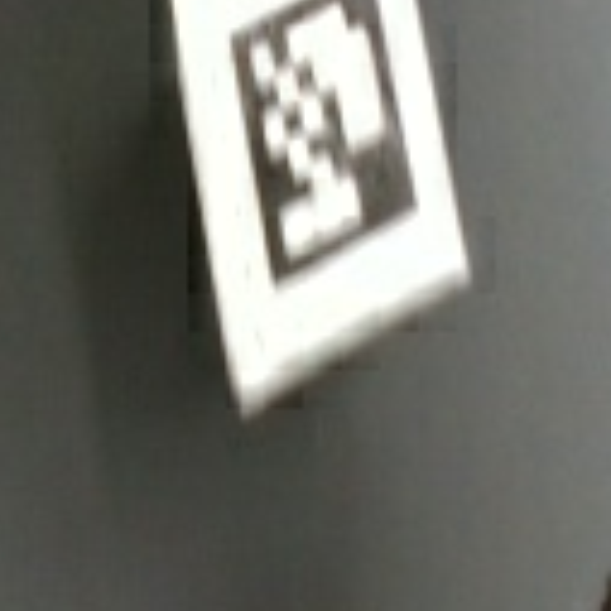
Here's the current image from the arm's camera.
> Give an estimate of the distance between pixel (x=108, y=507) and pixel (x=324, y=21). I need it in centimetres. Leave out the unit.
5.7
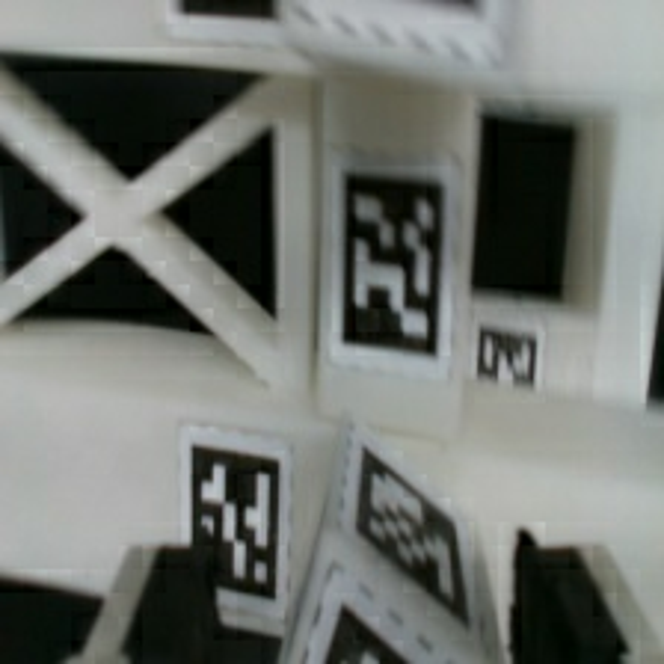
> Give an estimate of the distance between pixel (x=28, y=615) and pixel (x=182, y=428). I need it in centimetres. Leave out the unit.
17.5
